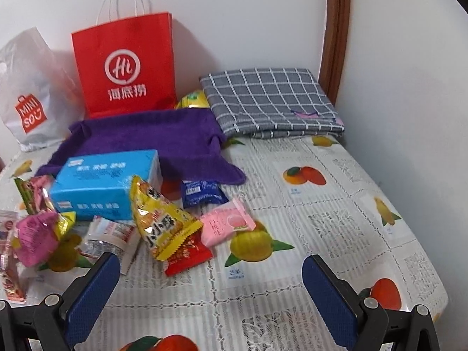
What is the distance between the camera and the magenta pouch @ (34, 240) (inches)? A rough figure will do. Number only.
7
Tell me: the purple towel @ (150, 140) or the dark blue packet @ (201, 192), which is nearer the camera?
dark blue packet
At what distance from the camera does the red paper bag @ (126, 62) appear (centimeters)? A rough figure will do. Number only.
39
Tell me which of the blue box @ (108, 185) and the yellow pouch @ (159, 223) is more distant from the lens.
blue box
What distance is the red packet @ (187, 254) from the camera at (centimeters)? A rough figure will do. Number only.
23
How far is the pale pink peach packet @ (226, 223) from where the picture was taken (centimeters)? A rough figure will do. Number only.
25
